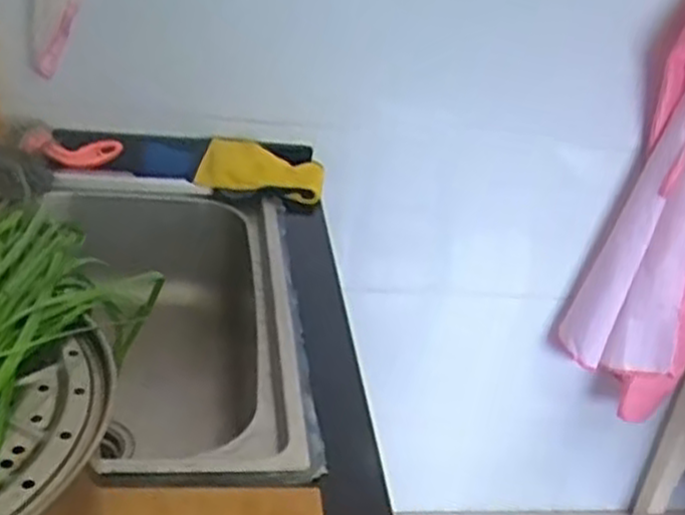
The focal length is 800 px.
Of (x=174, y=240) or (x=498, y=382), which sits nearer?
(x=174, y=240)

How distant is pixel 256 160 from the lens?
1156mm

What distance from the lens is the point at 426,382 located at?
1525 millimetres

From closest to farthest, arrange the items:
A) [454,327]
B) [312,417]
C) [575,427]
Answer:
[312,417]
[454,327]
[575,427]

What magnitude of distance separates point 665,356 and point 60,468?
1202 mm

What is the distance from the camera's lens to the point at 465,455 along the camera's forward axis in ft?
5.272

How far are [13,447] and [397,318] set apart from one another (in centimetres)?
106.2

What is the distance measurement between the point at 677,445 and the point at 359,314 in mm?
691

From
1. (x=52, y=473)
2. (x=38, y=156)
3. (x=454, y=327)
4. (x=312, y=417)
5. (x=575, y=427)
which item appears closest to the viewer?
(x=52, y=473)

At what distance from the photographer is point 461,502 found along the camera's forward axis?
1659 millimetres

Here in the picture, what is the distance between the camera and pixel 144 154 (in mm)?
1183

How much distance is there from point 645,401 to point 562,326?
0.611ft

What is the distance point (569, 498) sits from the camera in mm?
1656

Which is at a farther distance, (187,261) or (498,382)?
(498,382)

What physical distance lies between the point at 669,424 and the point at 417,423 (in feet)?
1.574

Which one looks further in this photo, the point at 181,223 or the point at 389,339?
the point at 389,339

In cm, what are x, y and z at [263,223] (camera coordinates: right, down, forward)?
(-10.6, -4.6, 107.8)

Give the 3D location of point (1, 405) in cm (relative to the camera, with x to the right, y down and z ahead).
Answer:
(-18.3, 7.9, 43.1)

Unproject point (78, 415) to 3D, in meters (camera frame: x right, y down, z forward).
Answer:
(-0.142, 0.085, 0.433)

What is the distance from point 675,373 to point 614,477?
0.394 metres

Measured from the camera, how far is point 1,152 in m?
1.116

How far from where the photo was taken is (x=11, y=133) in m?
1.129

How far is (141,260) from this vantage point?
46.72 inches
